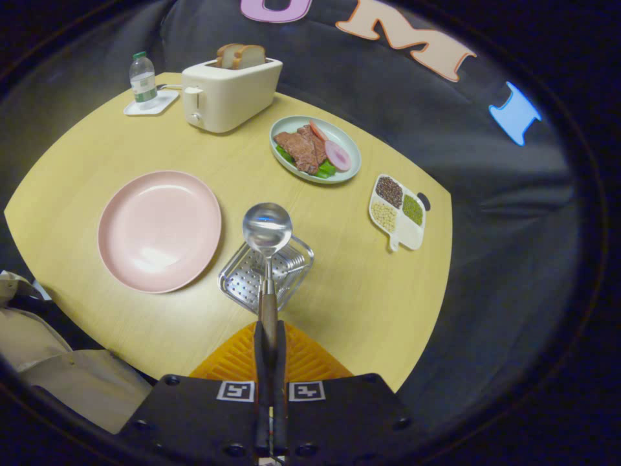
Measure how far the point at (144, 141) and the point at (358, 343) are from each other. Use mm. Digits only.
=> 621
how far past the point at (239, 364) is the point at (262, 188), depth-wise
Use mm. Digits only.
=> 273
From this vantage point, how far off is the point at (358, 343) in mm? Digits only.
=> 319
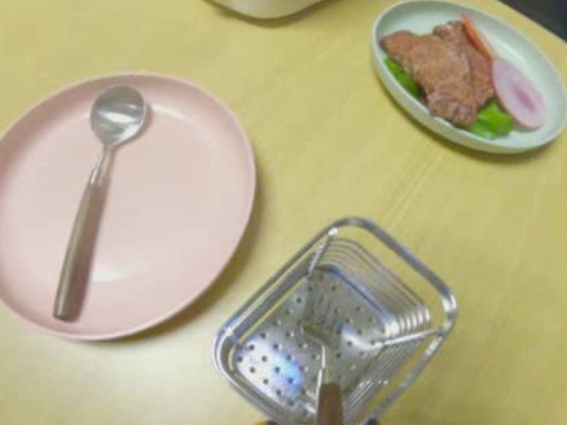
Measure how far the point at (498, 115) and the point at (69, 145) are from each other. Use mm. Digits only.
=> 340
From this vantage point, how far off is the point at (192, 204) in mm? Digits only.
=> 297
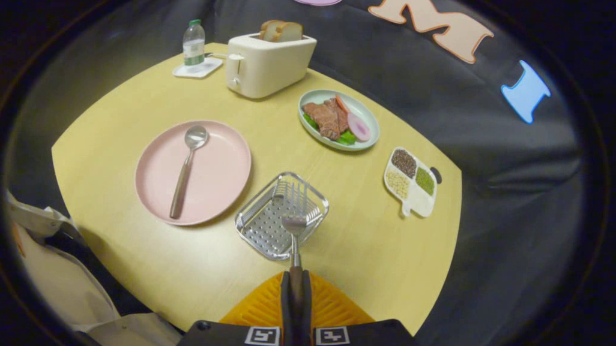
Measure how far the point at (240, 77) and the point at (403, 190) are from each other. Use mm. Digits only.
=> 437
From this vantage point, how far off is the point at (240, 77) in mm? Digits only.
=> 359
